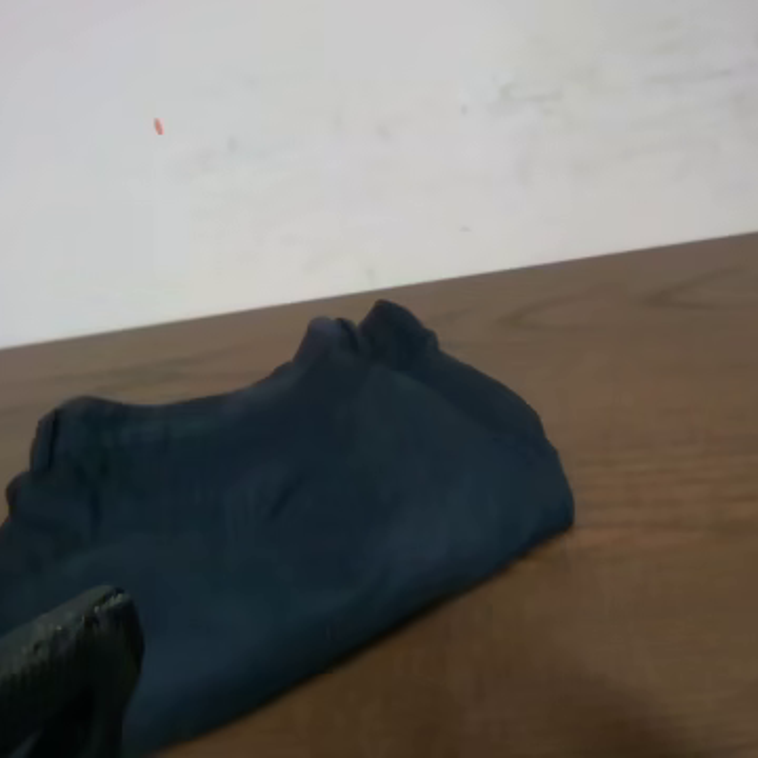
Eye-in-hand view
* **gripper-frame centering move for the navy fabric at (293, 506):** 8.0cm to the left and 12.1cm down
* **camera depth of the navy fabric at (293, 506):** 31.9cm
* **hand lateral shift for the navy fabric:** 8.0cm to the left
